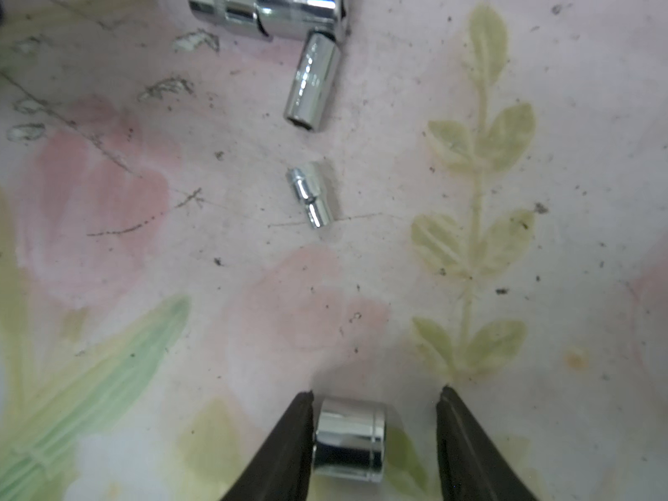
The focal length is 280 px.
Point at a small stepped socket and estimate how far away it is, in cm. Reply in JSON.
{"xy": [309, 197], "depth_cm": 9.5}
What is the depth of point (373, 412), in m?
0.09
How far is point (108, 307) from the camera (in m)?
0.10
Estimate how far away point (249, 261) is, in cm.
10.2
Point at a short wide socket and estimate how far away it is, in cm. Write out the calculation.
Position in the image: (350, 437)
Edges: (314, 435), (384, 444)
Apparent span = √((384 − 314)² + (444 − 435)²) = 71 px
True span ≈ 2.2 cm
Distance from the camera = focal length × true span / apparent span = 280 × 2.2 / 71 = 8.7 cm
